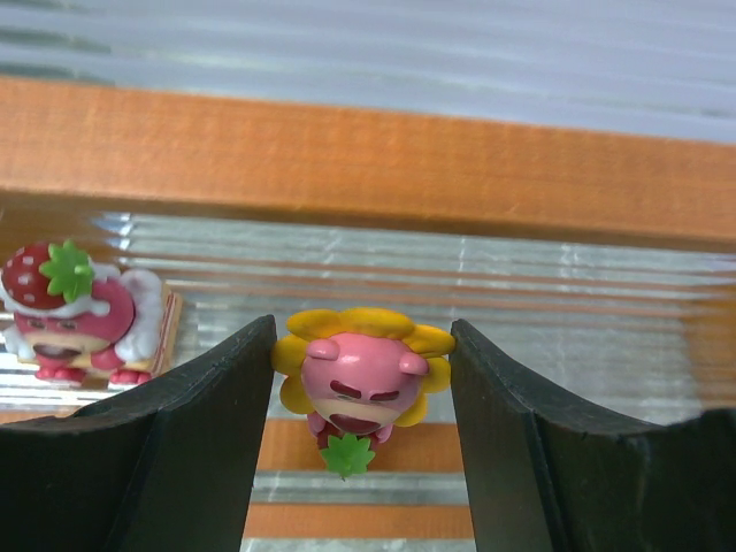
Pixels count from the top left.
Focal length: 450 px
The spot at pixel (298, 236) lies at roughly 39 cm from the camera.
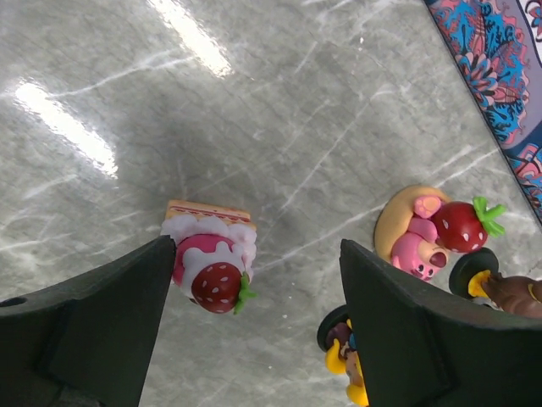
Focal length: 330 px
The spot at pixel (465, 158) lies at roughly 23 cm from the camera.
